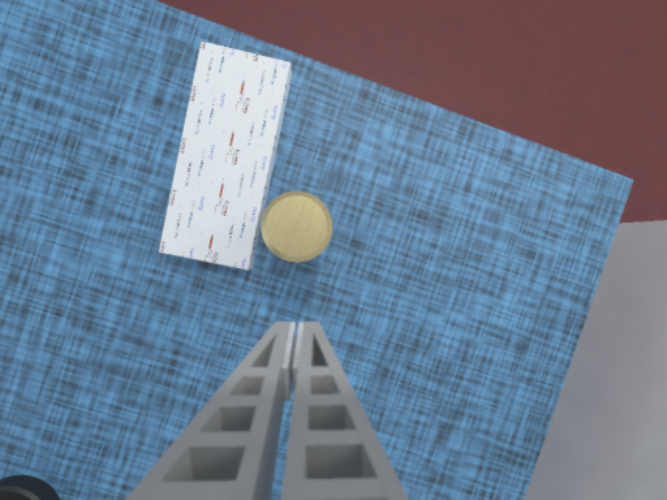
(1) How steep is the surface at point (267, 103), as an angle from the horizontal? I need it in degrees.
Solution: about 0 degrees
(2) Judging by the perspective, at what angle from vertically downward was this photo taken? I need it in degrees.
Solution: about 4 degrees
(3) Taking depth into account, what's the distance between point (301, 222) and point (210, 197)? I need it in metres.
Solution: about 0.148 meters
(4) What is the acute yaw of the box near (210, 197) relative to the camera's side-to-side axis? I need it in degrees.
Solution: about 78 degrees
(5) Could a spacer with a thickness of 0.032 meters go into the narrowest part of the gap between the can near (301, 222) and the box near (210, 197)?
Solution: nope
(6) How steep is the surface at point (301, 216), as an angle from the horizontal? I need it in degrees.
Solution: about 0 degrees
